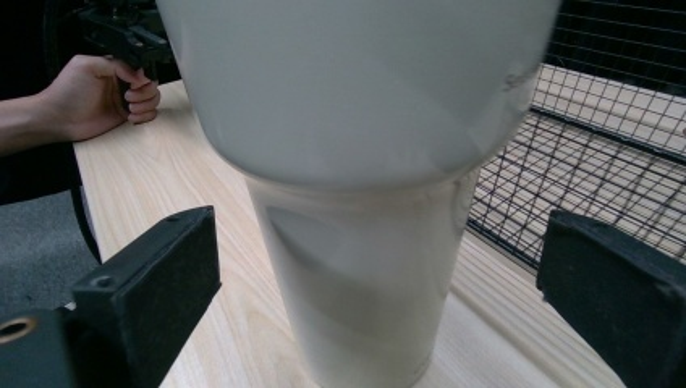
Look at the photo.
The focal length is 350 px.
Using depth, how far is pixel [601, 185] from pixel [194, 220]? About 32.7 cm.
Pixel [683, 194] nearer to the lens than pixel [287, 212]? No
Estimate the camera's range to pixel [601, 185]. Looks like 29.1 cm.
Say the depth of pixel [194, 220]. I'd say 8.0 cm.
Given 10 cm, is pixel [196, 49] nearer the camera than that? Yes
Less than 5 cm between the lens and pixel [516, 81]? No
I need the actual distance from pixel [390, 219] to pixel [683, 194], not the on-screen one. Just about 32.0 cm.
